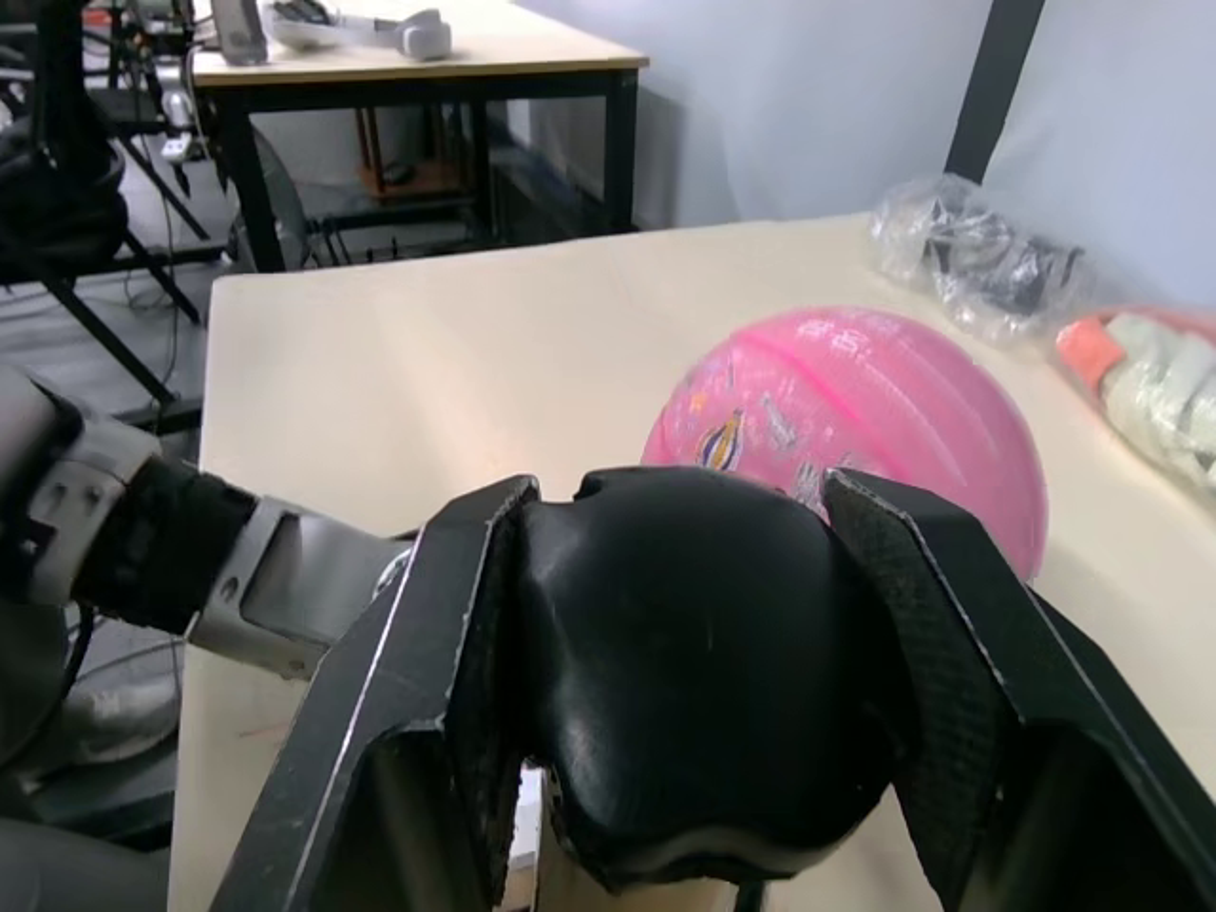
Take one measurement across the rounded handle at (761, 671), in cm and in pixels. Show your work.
Actual size ≈ 3.7 cm
Edge pixels: (525, 682), (903, 665)
Apparent size = √((903 - 525)² + (682 - 665)²) = 378 px
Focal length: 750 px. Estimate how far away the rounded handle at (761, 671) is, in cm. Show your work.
Distance from the camera = focal length · actual size / apparent size = 750 · 3.7 / 378 = 7.3 cm
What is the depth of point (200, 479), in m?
0.272
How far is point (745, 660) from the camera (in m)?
0.070
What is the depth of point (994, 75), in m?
0.889
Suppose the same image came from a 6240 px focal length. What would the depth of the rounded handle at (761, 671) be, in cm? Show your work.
Distance from the camera = focal length · actual size / apparent size = 6240 · 3.7 / 378 = 61.1 cm
